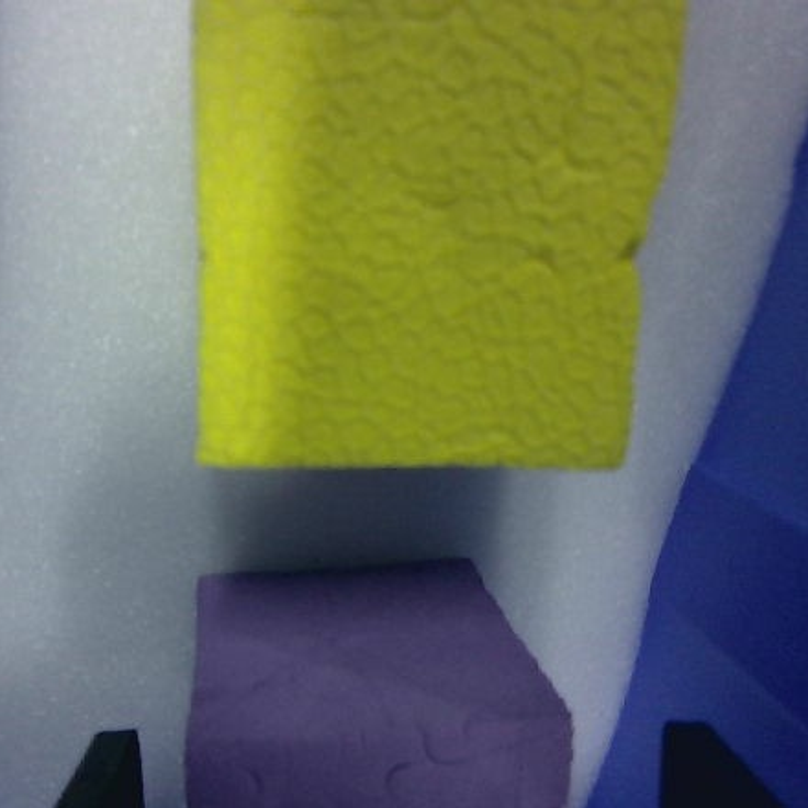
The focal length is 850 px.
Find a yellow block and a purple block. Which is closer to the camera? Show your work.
Yellow block: at (419, 228), depth ≈ 10.2 cm
Purple block: at (379, 726), depth ≈ 12.5 cm
Comparison: 10.2 < 12.5
Closer: yellow block
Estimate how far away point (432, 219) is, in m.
0.102
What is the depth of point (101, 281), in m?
0.159
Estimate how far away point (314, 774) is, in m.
0.125
